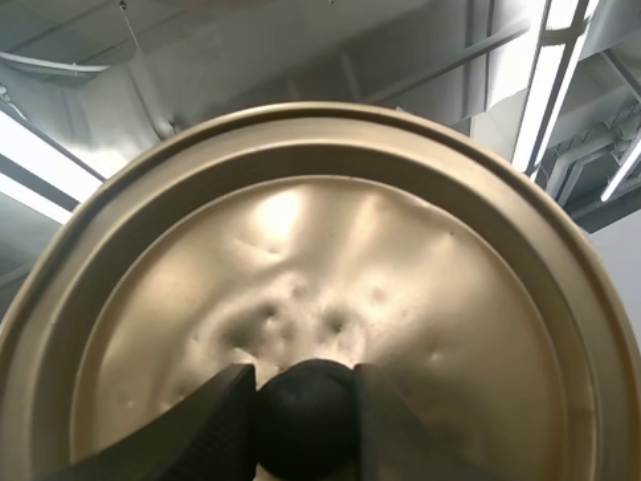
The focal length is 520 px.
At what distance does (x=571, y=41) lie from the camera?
0.95 meters

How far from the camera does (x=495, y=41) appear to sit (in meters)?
1.67

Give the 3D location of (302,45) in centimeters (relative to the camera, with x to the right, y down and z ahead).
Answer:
(-5.0, -57.0, 152.9)

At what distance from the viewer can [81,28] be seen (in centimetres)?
131.8

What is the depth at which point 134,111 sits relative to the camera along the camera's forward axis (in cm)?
158.3

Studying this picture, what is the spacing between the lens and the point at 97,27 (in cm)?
132.4

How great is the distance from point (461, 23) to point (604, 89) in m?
1.78

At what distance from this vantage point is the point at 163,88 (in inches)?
60.49

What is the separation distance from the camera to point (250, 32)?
1.45 meters

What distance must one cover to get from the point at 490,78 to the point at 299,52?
73.9 centimetres

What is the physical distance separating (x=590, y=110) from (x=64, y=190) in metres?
2.92

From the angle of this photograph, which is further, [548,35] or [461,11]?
[461,11]

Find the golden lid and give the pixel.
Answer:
(457, 286)

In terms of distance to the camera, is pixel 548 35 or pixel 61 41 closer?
pixel 548 35

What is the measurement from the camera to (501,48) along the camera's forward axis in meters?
1.72

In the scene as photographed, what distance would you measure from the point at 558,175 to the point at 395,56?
242.4 centimetres

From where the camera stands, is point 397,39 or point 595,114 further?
point 595,114

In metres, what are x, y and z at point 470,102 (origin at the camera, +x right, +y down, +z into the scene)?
(0.567, -0.519, 1.911)
